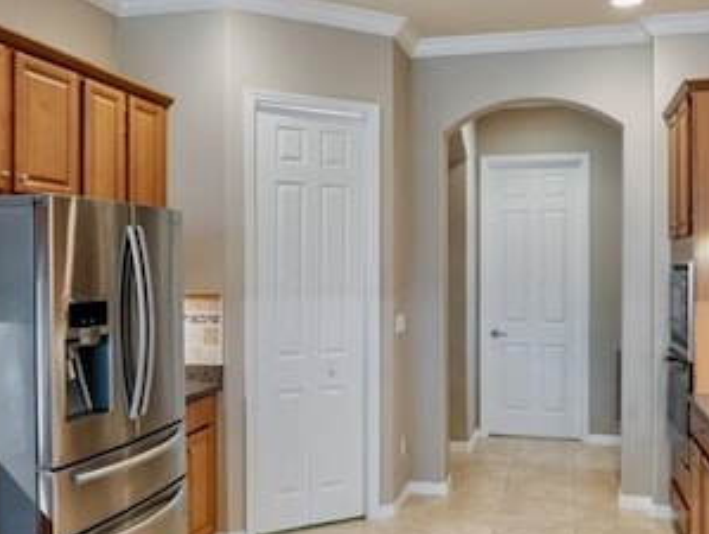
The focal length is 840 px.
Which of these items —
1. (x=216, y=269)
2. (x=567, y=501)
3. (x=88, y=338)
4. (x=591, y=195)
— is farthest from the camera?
(x=591, y=195)

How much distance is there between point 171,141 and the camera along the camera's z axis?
4.37 meters

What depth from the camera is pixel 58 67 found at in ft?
10.7

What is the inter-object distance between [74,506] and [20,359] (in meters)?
0.51

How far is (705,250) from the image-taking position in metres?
3.94

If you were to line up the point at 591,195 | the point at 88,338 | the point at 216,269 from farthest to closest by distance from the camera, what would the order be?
the point at 591,195, the point at 216,269, the point at 88,338

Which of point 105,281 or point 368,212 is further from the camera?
point 368,212

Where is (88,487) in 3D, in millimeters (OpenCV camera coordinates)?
(-863, 714, 2736)

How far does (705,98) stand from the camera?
155 inches

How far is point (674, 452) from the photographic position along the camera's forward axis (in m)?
4.50

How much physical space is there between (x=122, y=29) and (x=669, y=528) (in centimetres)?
403

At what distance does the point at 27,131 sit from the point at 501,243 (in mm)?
4582

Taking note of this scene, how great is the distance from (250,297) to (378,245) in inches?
33.6

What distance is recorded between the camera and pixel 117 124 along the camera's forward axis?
366cm

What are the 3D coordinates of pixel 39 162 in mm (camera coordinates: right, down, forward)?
(-1197, -398, 3166)

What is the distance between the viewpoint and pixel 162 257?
3282 mm

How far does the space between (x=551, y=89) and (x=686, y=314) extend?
1.69 meters

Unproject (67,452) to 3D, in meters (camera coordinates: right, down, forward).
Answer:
(-0.90, 0.58, 2.64)

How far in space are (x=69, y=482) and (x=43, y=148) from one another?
4.23 feet

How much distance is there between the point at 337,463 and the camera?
477cm

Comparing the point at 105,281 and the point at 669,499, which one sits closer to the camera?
the point at 105,281

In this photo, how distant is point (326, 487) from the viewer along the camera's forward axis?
472cm

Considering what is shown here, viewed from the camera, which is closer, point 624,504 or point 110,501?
point 110,501
